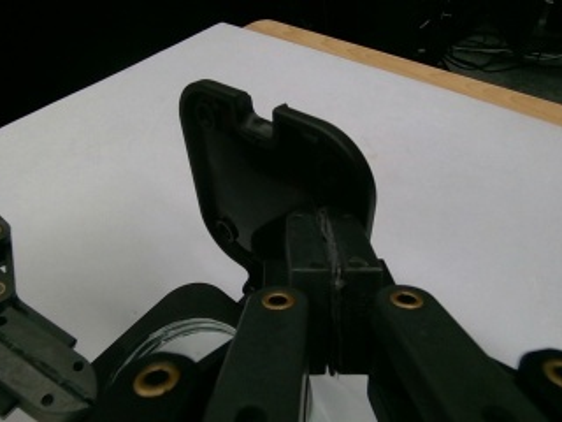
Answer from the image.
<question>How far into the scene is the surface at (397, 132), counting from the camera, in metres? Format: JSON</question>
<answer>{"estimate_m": 0.336}</answer>
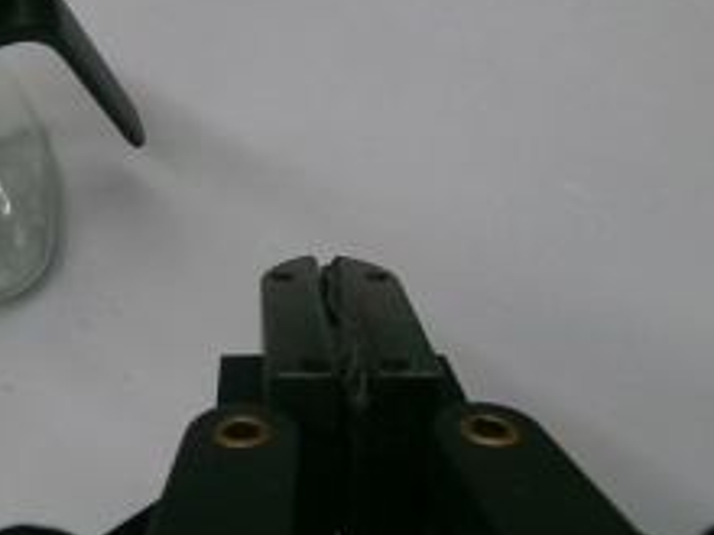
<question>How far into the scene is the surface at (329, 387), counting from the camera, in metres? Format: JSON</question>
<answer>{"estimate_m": 0.078}</answer>
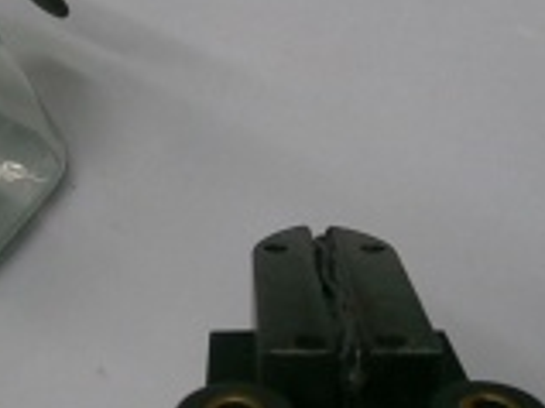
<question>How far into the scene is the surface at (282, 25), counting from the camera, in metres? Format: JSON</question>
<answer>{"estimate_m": 0.250}</answer>
